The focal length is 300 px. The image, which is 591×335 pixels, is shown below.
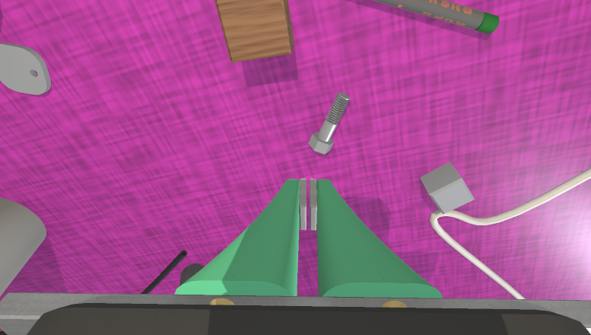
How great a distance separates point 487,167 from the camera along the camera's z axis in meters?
0.194

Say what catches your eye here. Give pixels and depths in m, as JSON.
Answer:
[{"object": "block", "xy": [446, 188], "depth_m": 0.179}, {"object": "cube", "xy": [255, 20], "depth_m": 0.126}, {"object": "pen", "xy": [421, 4], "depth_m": 0.136}, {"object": "bolt", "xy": [328, 126], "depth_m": 0.171}, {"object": "key", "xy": [17, 68], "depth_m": 0.167}]

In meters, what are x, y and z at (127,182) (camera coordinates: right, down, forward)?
(-0.118, 0.010, 0.213)

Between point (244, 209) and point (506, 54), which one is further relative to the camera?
point (244, 209)

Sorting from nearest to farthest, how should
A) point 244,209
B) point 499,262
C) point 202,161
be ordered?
point 202,161 < point 244,209 < point 499,262

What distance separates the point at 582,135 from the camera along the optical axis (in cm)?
17.8

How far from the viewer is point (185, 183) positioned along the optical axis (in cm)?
21.1

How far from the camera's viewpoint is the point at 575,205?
0.208 meters

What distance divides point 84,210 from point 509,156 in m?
0.303

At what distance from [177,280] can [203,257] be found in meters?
0.043

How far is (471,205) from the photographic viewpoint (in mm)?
212

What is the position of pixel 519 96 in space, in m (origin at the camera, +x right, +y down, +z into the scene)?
(0.128, -0.041, 0.167)

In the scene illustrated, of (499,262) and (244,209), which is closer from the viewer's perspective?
(244,209)

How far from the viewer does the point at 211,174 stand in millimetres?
206

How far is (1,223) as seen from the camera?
0.695ft

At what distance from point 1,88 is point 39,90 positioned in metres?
0.026

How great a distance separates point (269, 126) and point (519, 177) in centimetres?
17.0

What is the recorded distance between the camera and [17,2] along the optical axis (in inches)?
5.97
